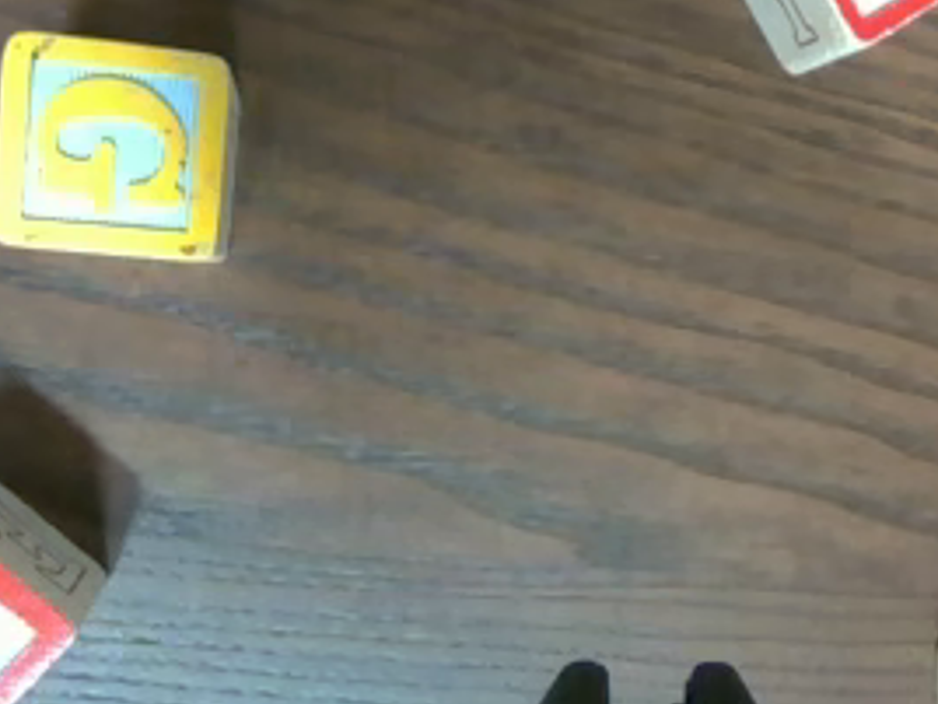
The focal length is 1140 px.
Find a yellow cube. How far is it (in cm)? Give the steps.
Position in the image: (117, 113)
Endpoints: (106, 255), (124, 42)
Size in the image = sqrt((124 - 106)**2 + (255 - 42)**2) = 214 px
Real size ~ 3.0 cm
Depth = focal length * real size / size in the image = 1140 * 3.0 / 214 = 16.0 cm
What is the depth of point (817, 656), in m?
0.230
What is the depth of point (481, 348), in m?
0.208
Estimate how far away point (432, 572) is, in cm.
20.7
